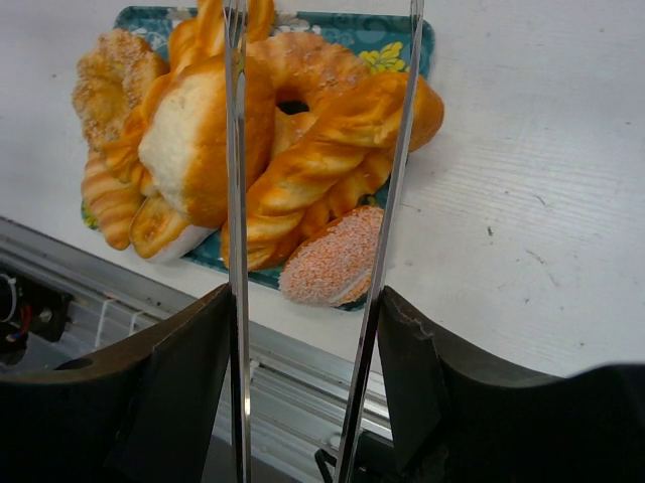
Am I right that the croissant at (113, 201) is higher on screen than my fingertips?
yes
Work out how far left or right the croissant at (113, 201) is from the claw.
22.0cm to the left
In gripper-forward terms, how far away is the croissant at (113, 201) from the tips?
22.1cm
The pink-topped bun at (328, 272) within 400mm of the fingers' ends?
yes
